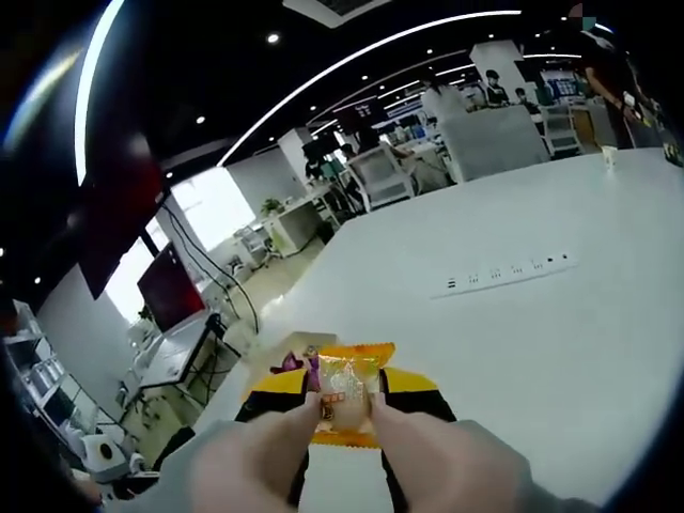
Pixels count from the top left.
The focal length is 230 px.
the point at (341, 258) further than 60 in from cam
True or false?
false
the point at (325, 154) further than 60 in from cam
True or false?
true
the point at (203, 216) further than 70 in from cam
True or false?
true
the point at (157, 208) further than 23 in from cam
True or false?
false
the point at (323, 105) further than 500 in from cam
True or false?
false
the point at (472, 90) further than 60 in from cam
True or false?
true
